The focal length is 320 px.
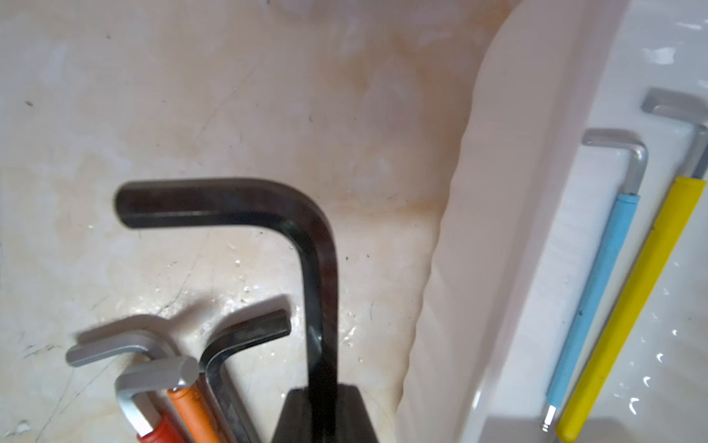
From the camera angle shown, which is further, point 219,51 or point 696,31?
point 696,31

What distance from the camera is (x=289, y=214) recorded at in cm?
7.0

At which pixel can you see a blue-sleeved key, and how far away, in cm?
[594, 295], 17.1 cm

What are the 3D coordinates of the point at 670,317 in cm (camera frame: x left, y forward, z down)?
(-16.5, 18.9, 4.8)

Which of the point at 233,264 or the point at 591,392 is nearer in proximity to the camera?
the point at 233,264

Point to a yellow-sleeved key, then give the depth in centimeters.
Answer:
(634, 306), 17.5 centimeters

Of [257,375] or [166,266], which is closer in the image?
[166,266]

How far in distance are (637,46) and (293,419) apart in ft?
0.591

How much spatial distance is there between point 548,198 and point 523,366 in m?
0.136

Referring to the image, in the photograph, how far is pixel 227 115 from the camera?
0.119 meters

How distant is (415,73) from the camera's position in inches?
5.11

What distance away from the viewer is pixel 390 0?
12.1 cm

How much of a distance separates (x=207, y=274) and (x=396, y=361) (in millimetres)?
101

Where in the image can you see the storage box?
(478, 196)

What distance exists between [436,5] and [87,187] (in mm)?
147

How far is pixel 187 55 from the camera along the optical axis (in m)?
0.111

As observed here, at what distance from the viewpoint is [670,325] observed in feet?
0.624

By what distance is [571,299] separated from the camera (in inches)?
6.88

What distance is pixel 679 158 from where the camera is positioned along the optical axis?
0.163 metres

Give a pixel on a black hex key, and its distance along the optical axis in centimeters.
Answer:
(304, 226), 7.1 centimeters

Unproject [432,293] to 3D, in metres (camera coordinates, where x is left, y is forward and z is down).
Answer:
(-0.033, 0.144, 0.029)
